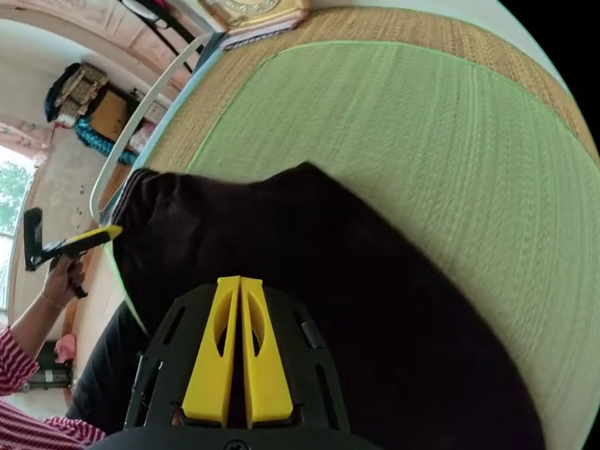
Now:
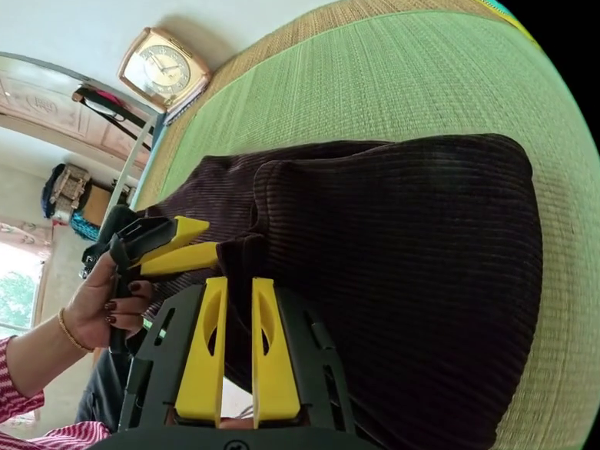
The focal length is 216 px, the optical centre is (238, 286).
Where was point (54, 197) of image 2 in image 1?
[60, 99]
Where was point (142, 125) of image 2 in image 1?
[189, 39]
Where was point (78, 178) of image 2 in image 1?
[93, 81]
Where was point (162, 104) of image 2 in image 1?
[225, 22]
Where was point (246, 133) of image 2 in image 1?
[383, 155]
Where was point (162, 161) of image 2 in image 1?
[208, 99]
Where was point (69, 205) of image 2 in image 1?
[76, 109]
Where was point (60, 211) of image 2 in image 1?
[64, 115]
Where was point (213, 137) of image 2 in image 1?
[315, 113]
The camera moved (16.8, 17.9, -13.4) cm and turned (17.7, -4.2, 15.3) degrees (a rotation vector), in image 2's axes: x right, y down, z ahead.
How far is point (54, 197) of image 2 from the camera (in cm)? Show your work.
In image 1: (60, 99)
Lens distortion: too large to triangulate
Depth by eye ≈ 180.7 cm
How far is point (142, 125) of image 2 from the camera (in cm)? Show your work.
In image 1: (189, 39)
Lens distortion: too large to triangulate
Depth by eye ≈ 113.0 cm
